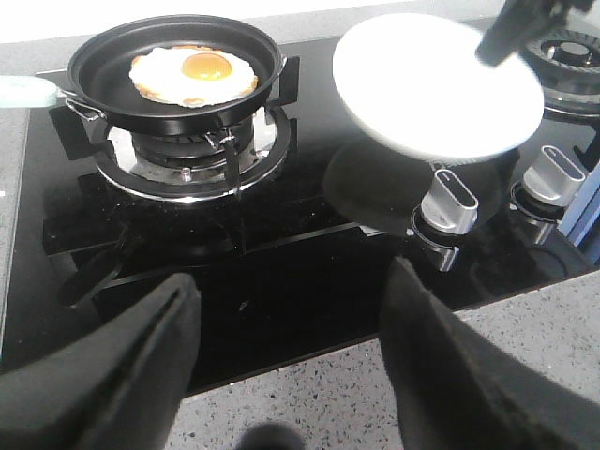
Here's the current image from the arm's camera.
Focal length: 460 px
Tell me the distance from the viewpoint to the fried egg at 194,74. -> 37.9 cm
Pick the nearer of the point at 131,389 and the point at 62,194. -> the point at 131,389
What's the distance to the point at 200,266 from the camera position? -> 32.7 cm
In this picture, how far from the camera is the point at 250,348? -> 28.3 cm
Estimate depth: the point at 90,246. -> 33.8 cm
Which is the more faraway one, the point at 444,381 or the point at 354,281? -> the point at 354,281
